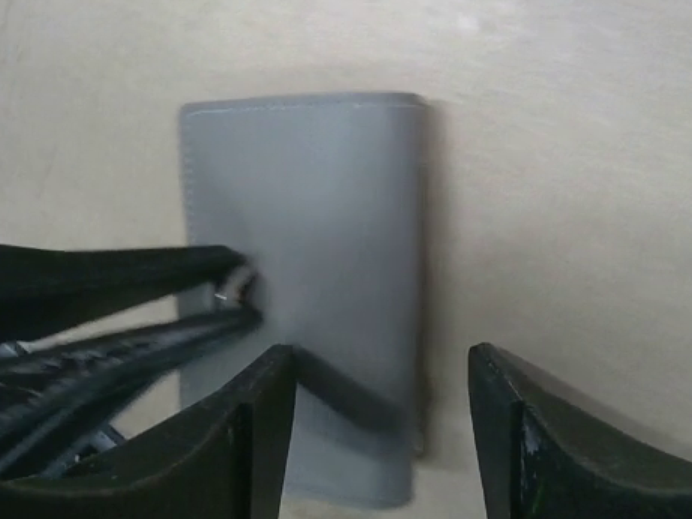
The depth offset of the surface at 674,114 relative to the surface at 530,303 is -2.4 cm.
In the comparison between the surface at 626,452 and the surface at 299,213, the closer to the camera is the surface at 626,452.
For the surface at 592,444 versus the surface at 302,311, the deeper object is the surface at 302,311.
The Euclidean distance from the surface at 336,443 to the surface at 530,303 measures 6.2 cm.
